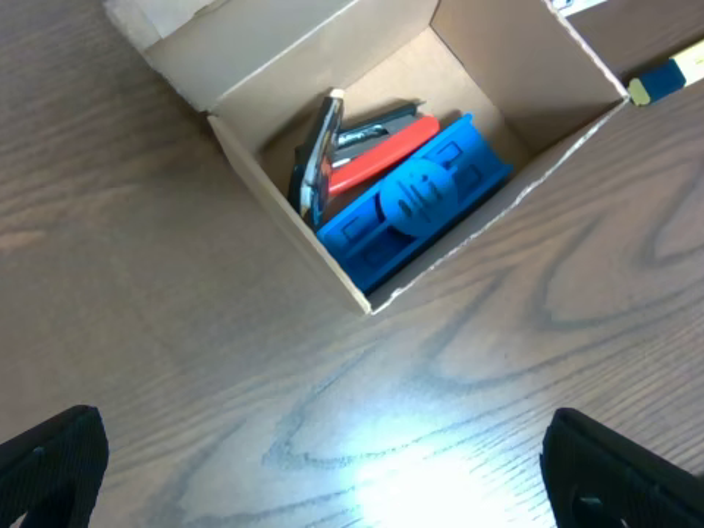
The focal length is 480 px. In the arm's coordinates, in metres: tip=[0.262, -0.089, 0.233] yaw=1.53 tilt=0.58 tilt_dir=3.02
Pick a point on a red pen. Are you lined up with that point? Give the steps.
Red pen: at (407, 141)
Going straight down, the gripper lands at: (299, 355)
Error right in the image ≈ 0.072 m
Error up in the image ≈ 0.149 m
Image right, in the arm's axes = (cos(yaw), sin(yaw)) = (cos(1.53), sin(1.53)) = (0.041, 0.999)
Image up, in the arm's axes = (-sin(yaw), cos(yaw)) = (-0.999, 0.041)
Move = error right × image right + error up × image up = 0.072 × (0.041, 0.999) + 0.149 × (-0.999, 0.041) = (-0.146, 0.078) m
Goal = tip + move = (0.262, -0.089) + (-0.146, 0.078) = (0.116, -0.011) m
Distance to move = √((-0.146)² + 0.078²) = 0.166 m
Lined up (within 0.02 m)? 0.166 ≥ 0.02, so no
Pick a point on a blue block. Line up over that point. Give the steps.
Blue block: at (383, 229)
Going straight down, the gripper lands at: (299, 355)
Error right in the image ≈ 0.056 m
Error up in the image ≈ 0.086 m
Image right, in the arm's axes = (cos(yaw), sin(yaw)) = (cos(1.53), sin(1.53)) = (0.041, 0.999)
Image up, in the arm's axes = (-sin(yaw), cos(yaw)) = (-0.999, 0.041)
Move = error right × image right + error up × image up = 0.056 × (0.041, 0.999) + 0.086 × (-0.999, 0.041) = (-0.084, 0.059) m
Goal = tip + move = (0.262, -0.089) + (-0.084, 0.059) = (0.178, -0.030) m
Distance to move = √((-0.084)² + 0.059²) = 0.103 m
Lined up before moving (within 0.02 m)? 0.103 ≥ 0.02, so no
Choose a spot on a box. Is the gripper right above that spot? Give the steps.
Box: at (487, 57)
Going straight down, the gripper lands at: (299, 355)
Error right in the image ≈ 0.128 m
Error up in the image ≈ 0.209 m
Image right, in the arm's axes = (cos(yaw), sin(yaw)) = (cos(1.53), sin(1.53)) = (0.041, 0.999)
Image up, in the arm's axes = (-sin(yaw), cos(yaw)) = (-0.999, 0.041)
Move = error right × image right + error up × image up = 0.128 × (0.041, 0.999) + 0.209 × (-0.999, 0.041) = (-0.204, 0.136) m
Goal = tip + move = (0.262, -0.089) + (-0.204, 0.136) = (0.058, 0.047) m
Distance to move = √((-0.204)² + 0.136²) = 0.245 m
Lined up (within 0.02 m)? 0.245 ≥ 0.02, so no
